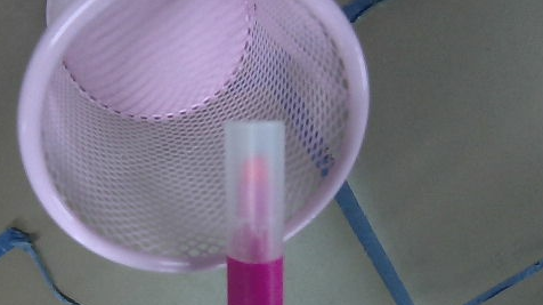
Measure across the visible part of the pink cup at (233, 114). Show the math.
Actual size: about 8.7 cm
Edge pixels: (31, 58), (359, 150)
Size in pixels = sqrt((359 - 31)^2 + (150 - 58)^2) = 341 px
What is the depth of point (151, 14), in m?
0.204
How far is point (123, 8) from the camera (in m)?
0.201
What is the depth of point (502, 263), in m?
0.355
